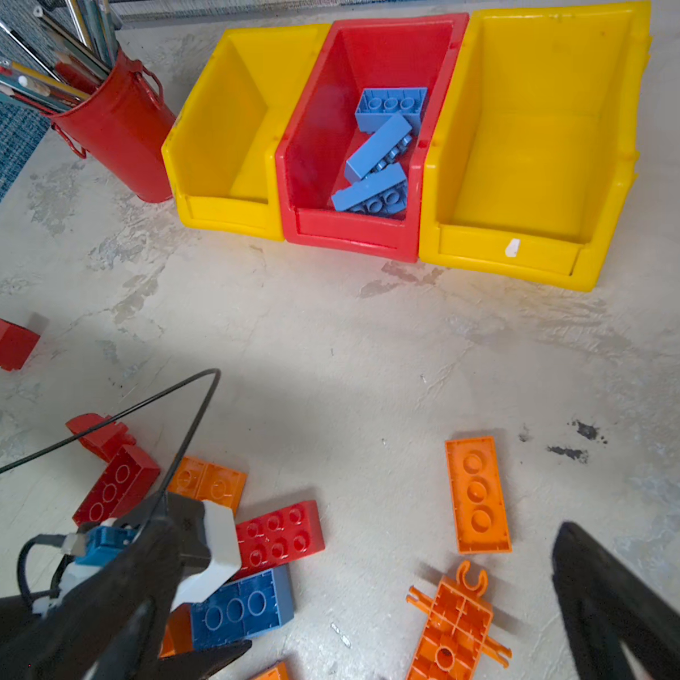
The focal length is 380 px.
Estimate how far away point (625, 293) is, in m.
0.272
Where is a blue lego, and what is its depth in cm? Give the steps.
Pixel: (392, 137)
Edge pixels: (350, 181), (408, 122)
Span in pixels = sqrt((408 - 350)**2 + (181 - 122)**2) = 83 px
Real span ~ 6.9 cm
Distance from the camera = focal length * real span / span in pixels = 380 * 6.9 / 83 = 31.6 cm
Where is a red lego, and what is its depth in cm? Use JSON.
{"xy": [7, 341], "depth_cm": 39.2}
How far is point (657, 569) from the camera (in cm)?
21.8
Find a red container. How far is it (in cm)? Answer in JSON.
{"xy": [378, 52], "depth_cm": 33.8}
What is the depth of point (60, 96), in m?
0.342
